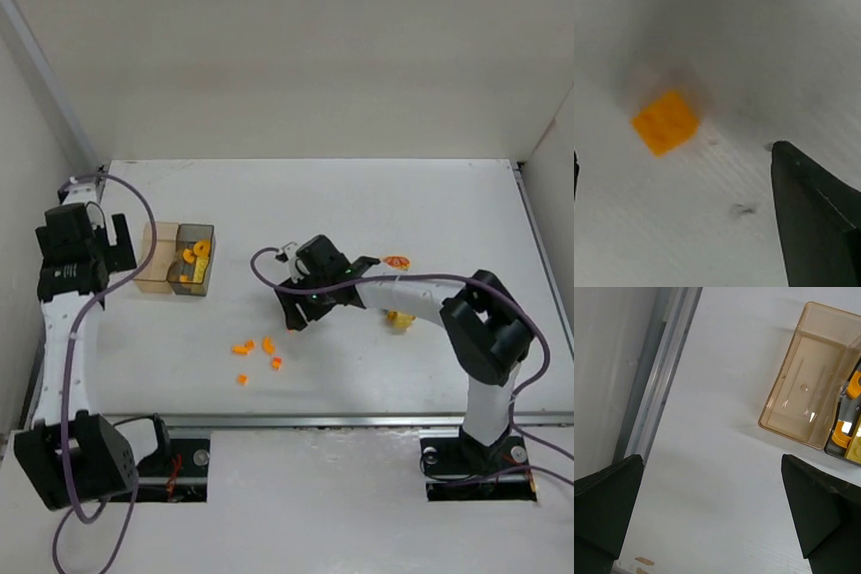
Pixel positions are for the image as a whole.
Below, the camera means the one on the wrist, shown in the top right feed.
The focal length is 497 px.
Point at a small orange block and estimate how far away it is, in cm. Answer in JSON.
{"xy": [664, 122], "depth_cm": 16.4}
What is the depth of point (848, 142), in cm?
15.7
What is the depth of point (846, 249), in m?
0.077
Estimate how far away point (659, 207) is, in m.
0.182
